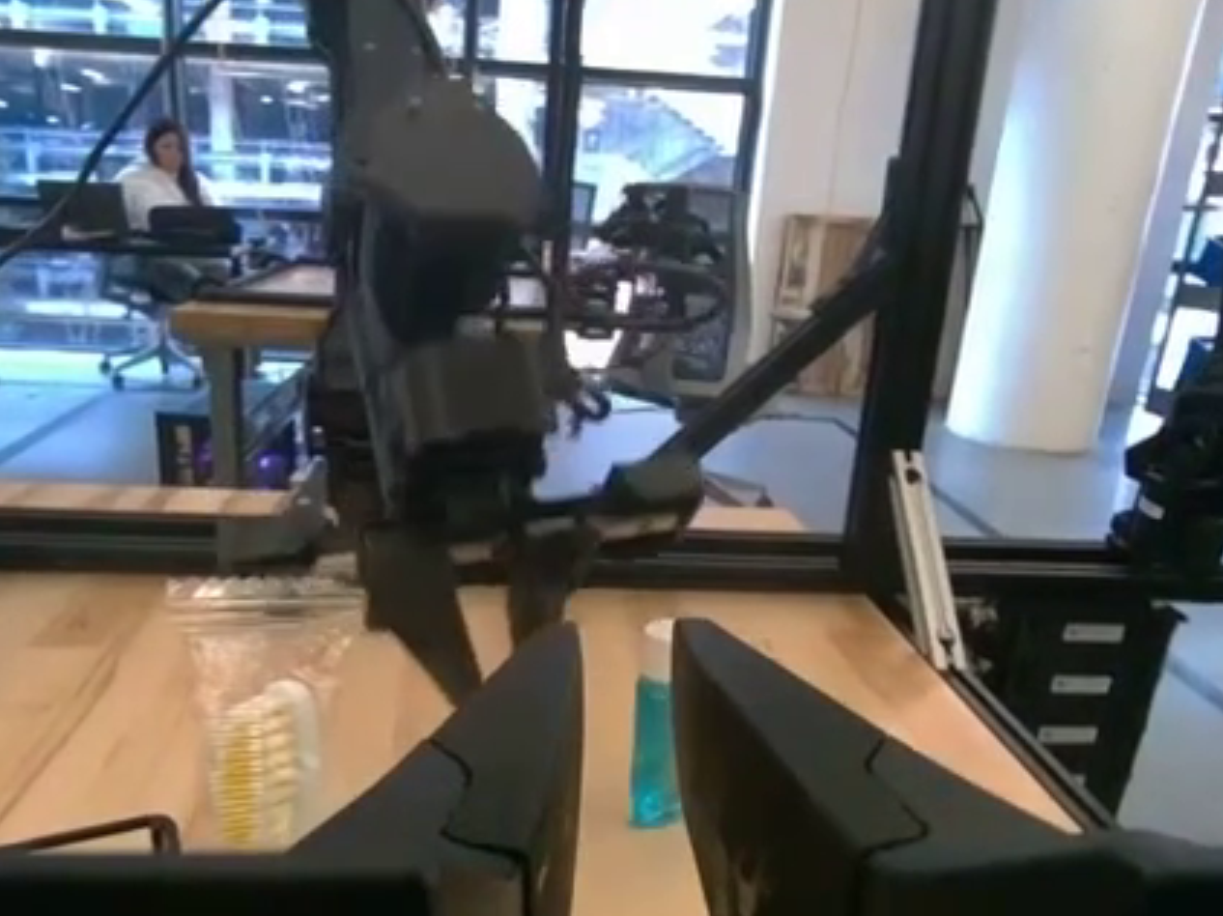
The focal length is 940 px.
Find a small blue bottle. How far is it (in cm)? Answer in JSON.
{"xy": [647, 749], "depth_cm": 40.4}
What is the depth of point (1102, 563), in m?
0.70
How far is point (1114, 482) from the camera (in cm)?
404.0
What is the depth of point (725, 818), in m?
0.08
